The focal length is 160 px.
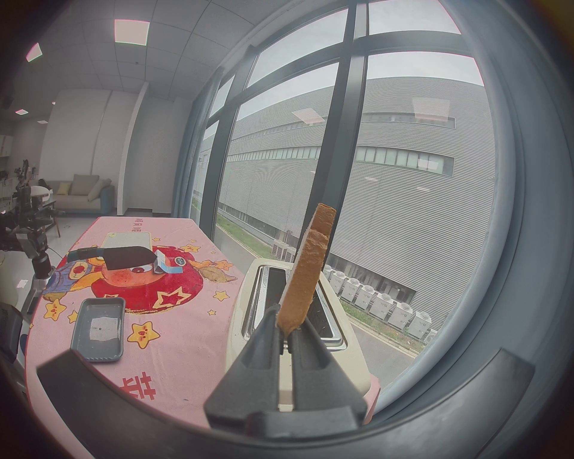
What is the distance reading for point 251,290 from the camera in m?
0.180

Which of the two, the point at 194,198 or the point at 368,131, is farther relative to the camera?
the point at 194,198

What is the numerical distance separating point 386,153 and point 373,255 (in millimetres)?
396

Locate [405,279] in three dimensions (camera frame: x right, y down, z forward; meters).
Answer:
(0.419, 0.177, 0.449)

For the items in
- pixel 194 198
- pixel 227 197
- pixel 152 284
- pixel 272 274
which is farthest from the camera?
pixel 194 198

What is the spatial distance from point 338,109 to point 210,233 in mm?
1723

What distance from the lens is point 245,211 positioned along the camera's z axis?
1174 mm

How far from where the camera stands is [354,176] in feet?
1.920

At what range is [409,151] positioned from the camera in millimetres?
437

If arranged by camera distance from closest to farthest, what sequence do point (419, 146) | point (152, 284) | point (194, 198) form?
point (152, 284) → point (419, 146) → point (194, 198)

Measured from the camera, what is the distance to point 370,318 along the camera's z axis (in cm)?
51.0

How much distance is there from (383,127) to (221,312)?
2.684 feet

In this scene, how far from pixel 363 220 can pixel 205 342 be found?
0.612 m

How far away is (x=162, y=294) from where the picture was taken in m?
0.294

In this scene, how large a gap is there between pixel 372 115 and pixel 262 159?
2.483 feet

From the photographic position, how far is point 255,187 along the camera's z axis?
1088 mm

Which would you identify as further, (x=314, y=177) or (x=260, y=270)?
(x=314, y=177)

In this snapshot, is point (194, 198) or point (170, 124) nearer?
point (194, 198)

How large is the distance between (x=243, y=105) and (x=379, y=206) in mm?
1705

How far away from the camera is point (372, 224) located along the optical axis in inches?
21.32

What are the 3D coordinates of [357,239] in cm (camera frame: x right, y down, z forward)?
(28.0, 4.1, 58.3)

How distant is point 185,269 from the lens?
42.5 centimetres

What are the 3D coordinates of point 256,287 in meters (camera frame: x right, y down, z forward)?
(-0.038, 0.074, 0.187)
